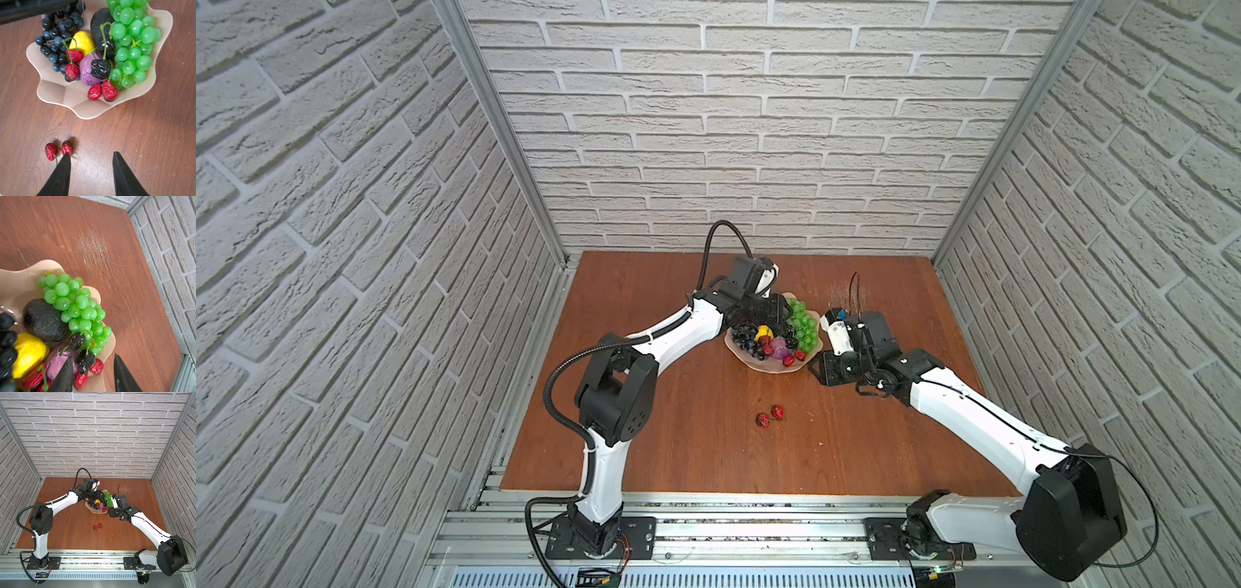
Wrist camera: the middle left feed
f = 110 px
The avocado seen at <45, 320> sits 10.3cm from the gripper's fingertips.
